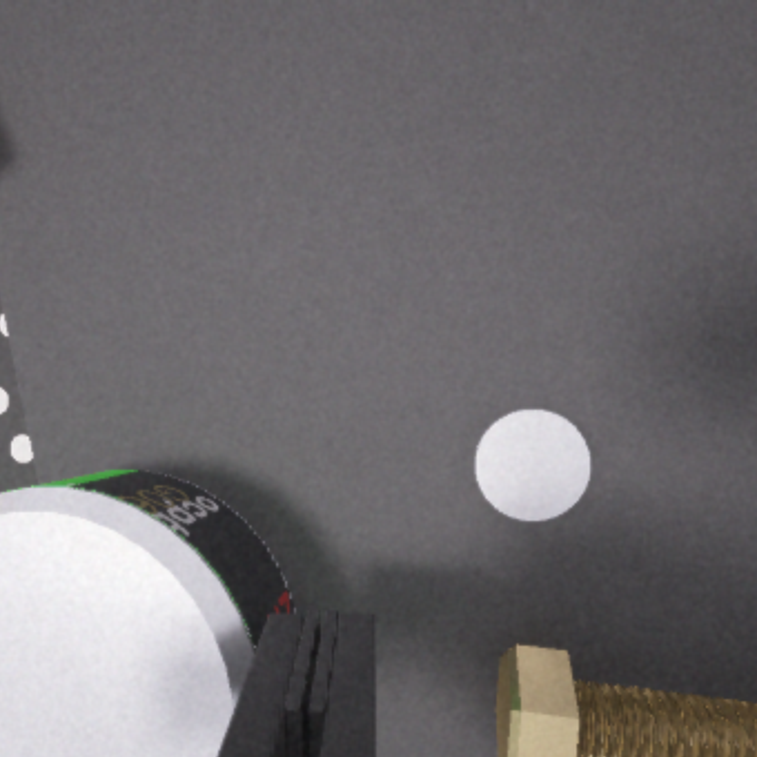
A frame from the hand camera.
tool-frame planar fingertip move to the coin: right by 4.5 cm, up by 3.0 cm
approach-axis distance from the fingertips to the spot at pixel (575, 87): 3.7 cm
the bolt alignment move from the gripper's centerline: right by 7.4 cm, down by 1.7 cm
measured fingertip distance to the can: 4.9 cm
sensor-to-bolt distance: 10.4 cm
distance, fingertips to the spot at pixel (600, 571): 6.5 cm
